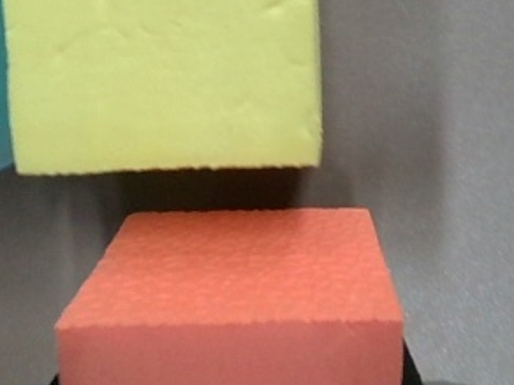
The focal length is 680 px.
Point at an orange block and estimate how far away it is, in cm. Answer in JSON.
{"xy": [229, 345], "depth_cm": 10.9}
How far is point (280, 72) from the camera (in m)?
0.125
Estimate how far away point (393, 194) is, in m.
0.185
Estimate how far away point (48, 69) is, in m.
0.126
